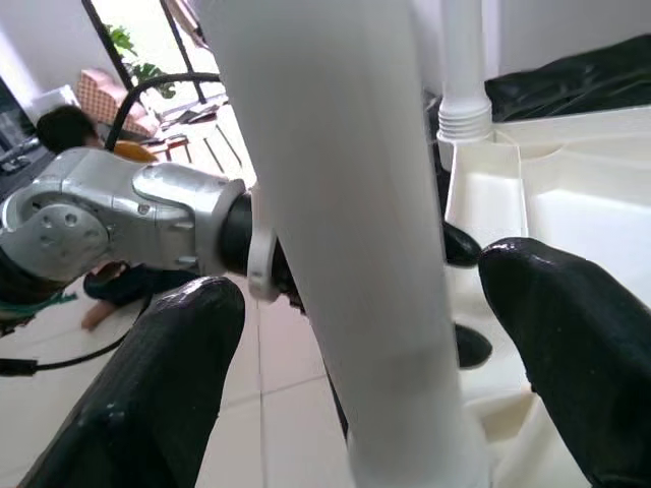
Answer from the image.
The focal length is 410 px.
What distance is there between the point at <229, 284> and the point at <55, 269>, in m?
About 0.194 m apart.
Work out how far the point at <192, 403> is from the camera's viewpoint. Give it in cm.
Its depth is about 7.3 cm.
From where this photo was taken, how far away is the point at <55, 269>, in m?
0.235 m, roughly.
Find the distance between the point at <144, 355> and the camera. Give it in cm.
Estimated at 6.7 cm.
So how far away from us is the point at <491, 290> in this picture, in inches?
Estimated at 3.8 in.
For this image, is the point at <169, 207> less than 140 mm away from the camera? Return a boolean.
False
